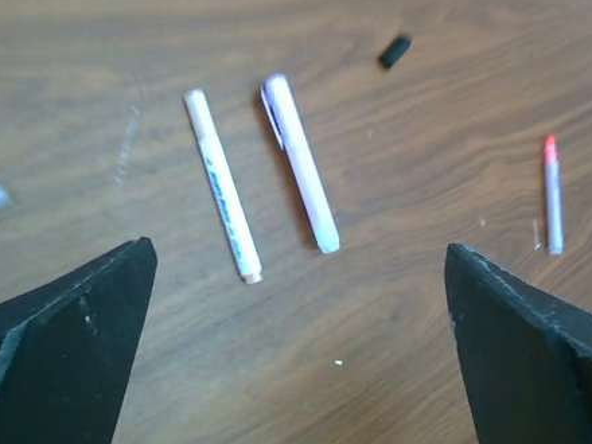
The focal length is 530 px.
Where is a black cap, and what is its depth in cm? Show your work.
Position in the image: (394, 50)
Endpoints: (380, 65), (410, 35)
Size in the image = √((410 - 380)² + (65 - 35)²) = 42 px
Physical size ≈ 3.4 cm
Distance = focal length × physical size / size in the image = 530 × 3.4 / 42 = 42.9 cm
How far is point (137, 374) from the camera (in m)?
0.291
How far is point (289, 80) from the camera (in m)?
0.363
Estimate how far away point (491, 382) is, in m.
0.108
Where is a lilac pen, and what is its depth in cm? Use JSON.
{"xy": [300, 164], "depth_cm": 33.7}
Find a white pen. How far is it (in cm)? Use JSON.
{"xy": [221, 186], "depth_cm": 32.1}
